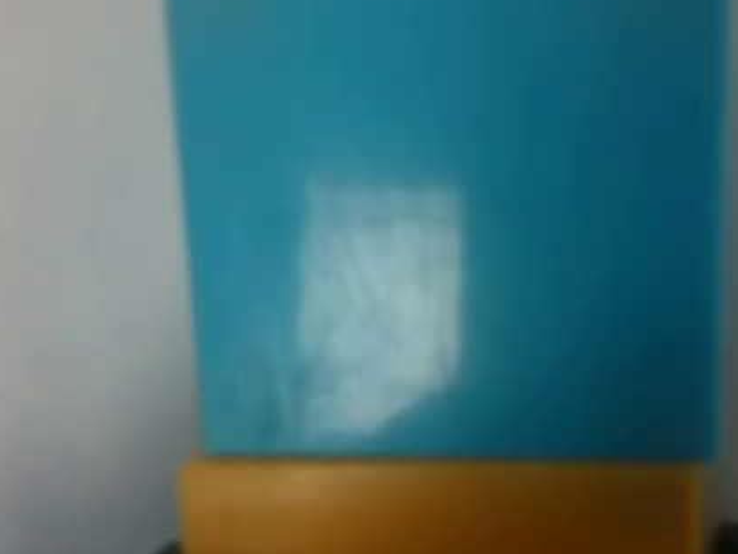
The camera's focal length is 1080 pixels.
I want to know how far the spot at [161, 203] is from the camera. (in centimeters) 12.1
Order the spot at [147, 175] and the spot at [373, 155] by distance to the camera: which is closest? spot at [373, 155]
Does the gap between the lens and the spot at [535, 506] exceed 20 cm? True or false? False
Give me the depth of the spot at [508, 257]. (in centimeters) 9.0
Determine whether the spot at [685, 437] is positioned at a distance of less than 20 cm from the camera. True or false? True
